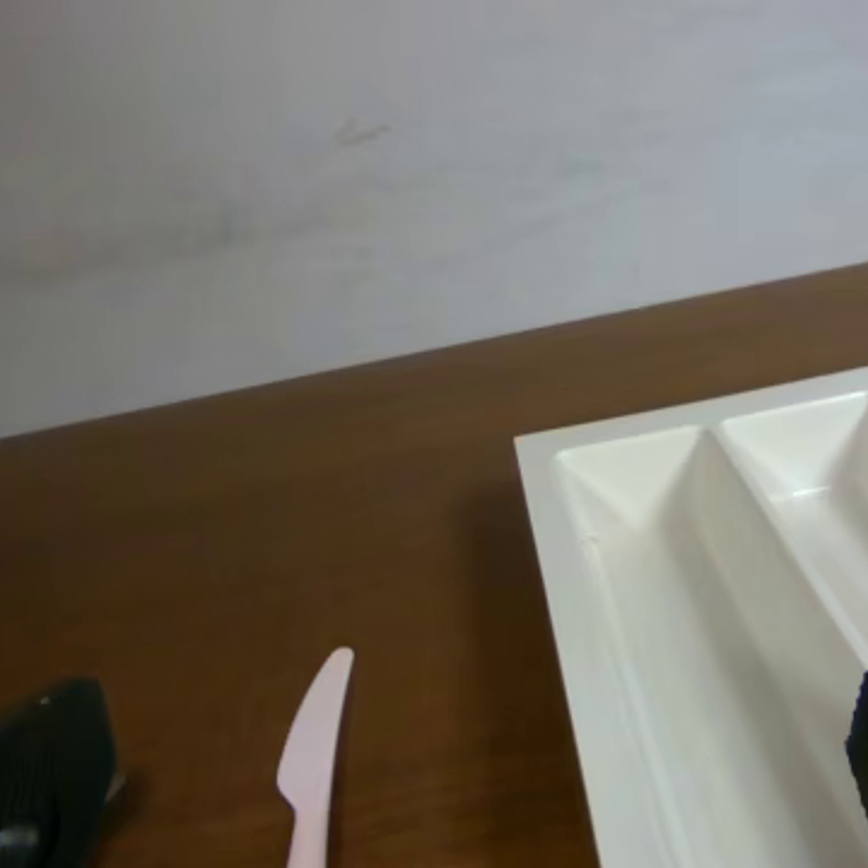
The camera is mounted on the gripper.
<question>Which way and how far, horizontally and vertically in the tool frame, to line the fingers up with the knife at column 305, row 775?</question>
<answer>left by 6.9 cm, down by 17.6 cm</answer>
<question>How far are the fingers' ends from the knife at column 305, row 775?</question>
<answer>approx. 23.6 cm</answer>
